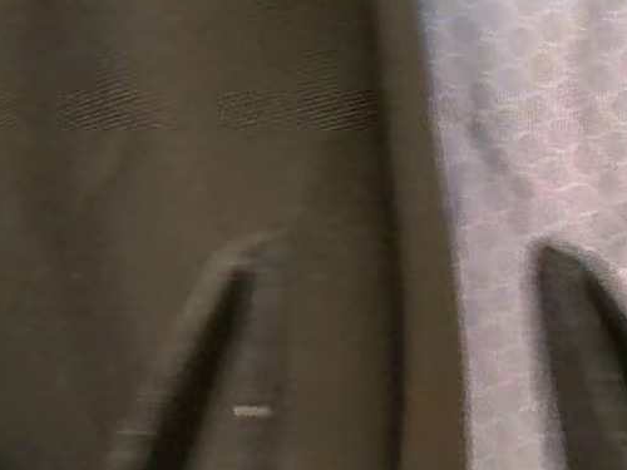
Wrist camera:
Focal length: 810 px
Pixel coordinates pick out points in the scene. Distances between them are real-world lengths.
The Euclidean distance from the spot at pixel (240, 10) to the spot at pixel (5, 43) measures six centimetres.
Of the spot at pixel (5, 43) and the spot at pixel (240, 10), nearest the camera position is the spot at pixel (240, 10).
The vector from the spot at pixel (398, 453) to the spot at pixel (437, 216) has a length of five centimetres.
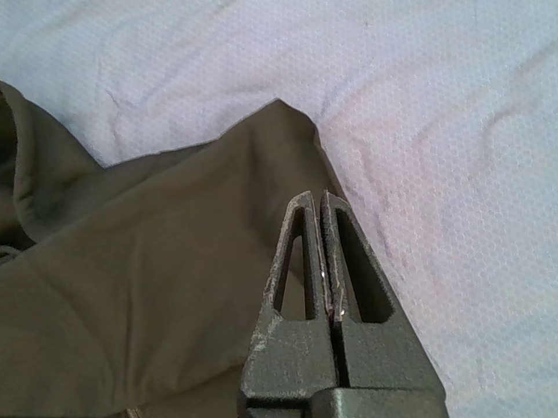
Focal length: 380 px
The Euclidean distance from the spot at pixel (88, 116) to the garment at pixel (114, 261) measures nineteen centimetres.
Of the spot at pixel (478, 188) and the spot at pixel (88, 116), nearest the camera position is the spot at pixel (478, 188).
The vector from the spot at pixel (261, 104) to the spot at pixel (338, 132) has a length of nine centimetres.
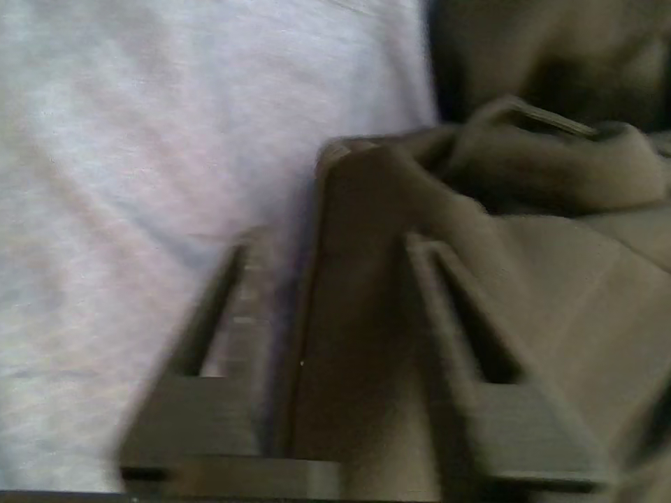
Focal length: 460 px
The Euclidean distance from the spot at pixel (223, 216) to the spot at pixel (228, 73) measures six centimetres.
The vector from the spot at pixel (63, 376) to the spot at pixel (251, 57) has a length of fourteen centimetres.
